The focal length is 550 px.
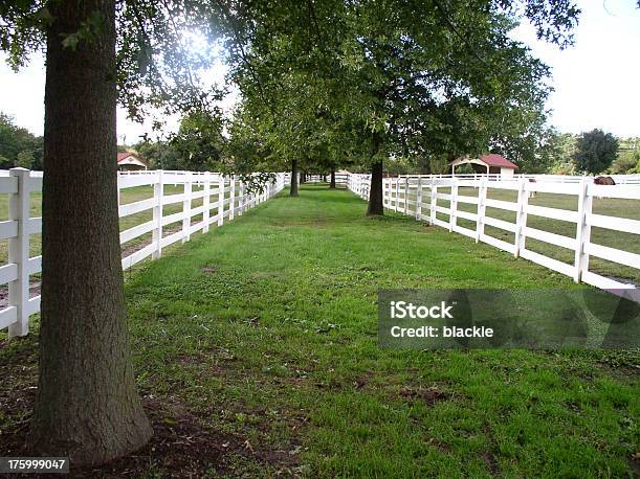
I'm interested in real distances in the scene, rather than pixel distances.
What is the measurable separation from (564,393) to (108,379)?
9.38 ft

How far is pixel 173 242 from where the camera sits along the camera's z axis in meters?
9.90

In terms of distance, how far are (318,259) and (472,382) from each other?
17.1 feet

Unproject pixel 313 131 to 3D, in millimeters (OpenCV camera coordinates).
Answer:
(-177, -3054, 15407)

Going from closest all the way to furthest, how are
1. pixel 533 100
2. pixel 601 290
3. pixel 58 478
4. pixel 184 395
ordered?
pixel 58 478 → pixel 184 395 → pixel 601 290 → pixel 533 100

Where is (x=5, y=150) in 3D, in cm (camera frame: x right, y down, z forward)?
(-2771, -790, 4825)

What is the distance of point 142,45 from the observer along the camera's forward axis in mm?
3196

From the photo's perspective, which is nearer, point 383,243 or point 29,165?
point 383,243

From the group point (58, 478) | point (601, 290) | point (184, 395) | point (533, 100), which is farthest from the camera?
point (533, 100)

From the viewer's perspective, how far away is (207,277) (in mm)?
7251

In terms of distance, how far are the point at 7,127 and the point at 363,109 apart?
53.7m

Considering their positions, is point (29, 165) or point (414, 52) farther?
point (29, 165)

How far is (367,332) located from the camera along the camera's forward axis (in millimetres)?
5011

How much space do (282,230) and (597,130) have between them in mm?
62939

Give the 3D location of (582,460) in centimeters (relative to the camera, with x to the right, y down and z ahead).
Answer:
(135, 113, 280)

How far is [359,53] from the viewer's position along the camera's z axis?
583 cm

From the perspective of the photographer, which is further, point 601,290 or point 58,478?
point 601,290

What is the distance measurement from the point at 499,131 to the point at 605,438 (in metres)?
16.1

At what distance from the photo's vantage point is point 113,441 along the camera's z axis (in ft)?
8.68

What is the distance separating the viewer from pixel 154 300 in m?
6.00

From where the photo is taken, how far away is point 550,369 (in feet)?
13.6

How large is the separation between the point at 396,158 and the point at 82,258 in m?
15.3

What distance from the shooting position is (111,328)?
2685 mm
